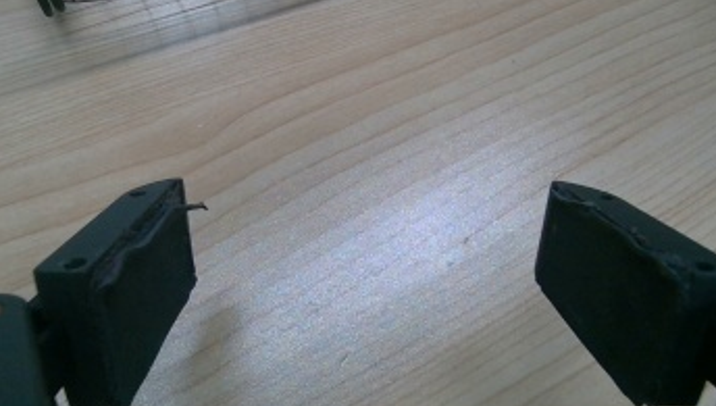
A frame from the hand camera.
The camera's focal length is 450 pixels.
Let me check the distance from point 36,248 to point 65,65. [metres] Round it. 0.07 metres
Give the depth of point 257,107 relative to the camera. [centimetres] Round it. 16 centimetres
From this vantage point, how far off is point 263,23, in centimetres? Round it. 18 centimetres
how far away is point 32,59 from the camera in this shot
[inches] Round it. 6 inches
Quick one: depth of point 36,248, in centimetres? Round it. 12 centimetres
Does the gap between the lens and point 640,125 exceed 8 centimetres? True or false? true
